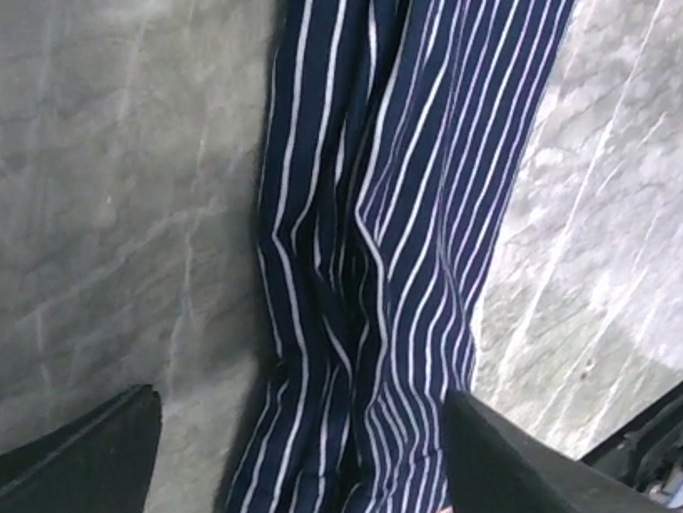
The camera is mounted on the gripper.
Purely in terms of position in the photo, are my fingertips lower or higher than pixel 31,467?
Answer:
The fingertips are higher in the photo.
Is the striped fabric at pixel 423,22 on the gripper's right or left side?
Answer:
It's right for the striped fabric at pixel 423,22.
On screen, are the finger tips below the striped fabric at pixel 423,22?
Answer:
Yes.
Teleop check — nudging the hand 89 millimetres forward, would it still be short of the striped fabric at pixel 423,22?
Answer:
no
